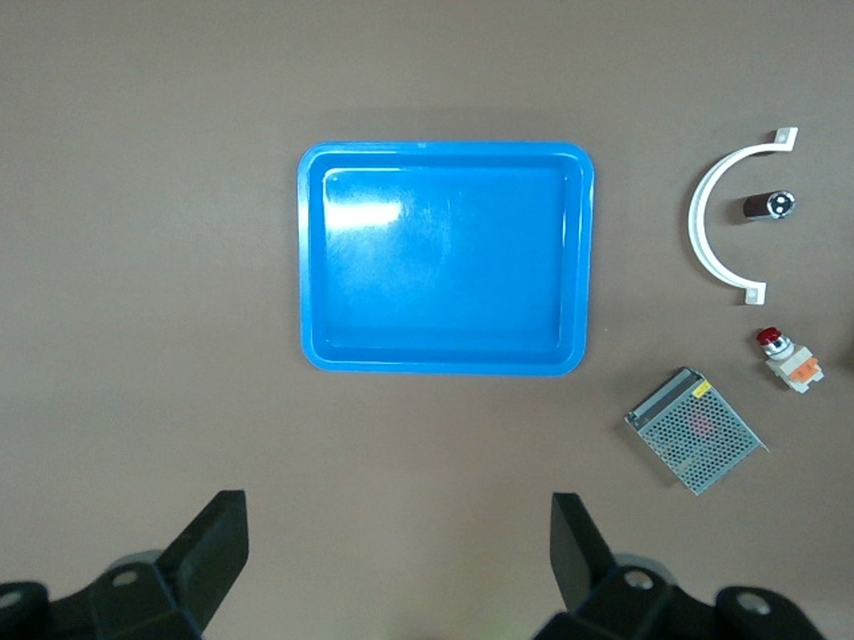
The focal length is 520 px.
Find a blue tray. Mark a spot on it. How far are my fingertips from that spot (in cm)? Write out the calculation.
Where the fingertips would meet: at (398, 521), depth: about 16.4 cm
Blue tray: at (310, 255), depth: about 60.1 cm
Forward = object depth - fingertip depth = 60.1 - 16.4 = 43.7 cm
Right of the fingertips: about -13.0 cm
Down from the fingertips: about -14.4 cm
Distance = sqrt(forward^2 + right^2 + down^2) = sqrt(43.7^2 + (-13.0)^2 + (-14.4)^2) = 47.8 cm
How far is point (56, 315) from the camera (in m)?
0.650
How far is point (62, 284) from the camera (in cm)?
64.4
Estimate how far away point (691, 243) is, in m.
0.603
